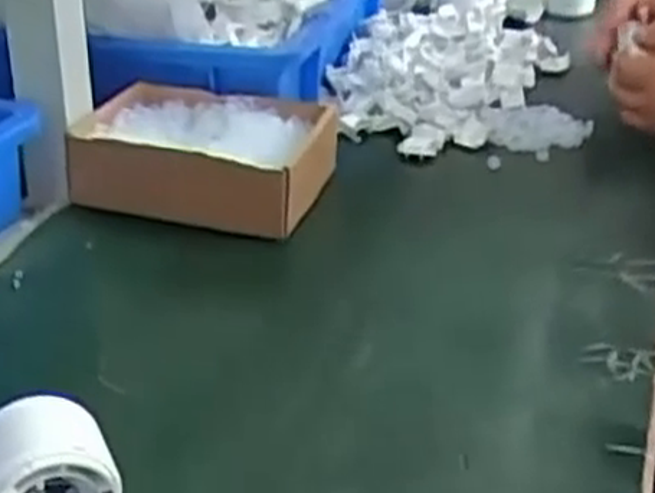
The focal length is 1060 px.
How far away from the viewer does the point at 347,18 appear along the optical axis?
1.034 metres

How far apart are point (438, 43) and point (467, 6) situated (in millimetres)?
155

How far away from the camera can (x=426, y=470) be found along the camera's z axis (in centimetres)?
52.9

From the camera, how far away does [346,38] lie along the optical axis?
1.026 metres

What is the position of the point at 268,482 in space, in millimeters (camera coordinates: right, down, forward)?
(-29, 115, 516)

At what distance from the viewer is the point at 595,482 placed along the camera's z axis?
0.513m

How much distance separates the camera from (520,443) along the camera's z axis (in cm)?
54.2

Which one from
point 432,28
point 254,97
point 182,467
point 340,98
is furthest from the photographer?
point 432,28

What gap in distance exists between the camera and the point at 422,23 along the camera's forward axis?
3.703 ft

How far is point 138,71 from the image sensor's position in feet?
2.870

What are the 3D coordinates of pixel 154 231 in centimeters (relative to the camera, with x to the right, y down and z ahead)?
(-12.1, -1.1, 74.2)

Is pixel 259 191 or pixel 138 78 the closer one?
pixel 259 191

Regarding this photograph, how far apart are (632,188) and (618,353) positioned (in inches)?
10.39

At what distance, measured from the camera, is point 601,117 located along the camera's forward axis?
90.6 cm

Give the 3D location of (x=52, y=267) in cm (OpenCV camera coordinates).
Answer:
(-18.2, 1.4, 69.4)

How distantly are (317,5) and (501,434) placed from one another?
0.504m

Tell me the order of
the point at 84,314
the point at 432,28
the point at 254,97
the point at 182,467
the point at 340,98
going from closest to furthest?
the point at 182,467 < the point at 84,314 < the point at 254,97 < the point at 340,98 < the point at 432,28

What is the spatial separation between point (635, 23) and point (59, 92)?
18.19 inches

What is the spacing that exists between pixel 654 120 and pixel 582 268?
0.210 metres

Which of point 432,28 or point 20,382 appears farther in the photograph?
point 432,28

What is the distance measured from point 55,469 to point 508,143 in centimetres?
55.9

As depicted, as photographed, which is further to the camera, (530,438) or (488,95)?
(488,95)

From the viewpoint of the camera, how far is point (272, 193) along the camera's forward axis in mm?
741
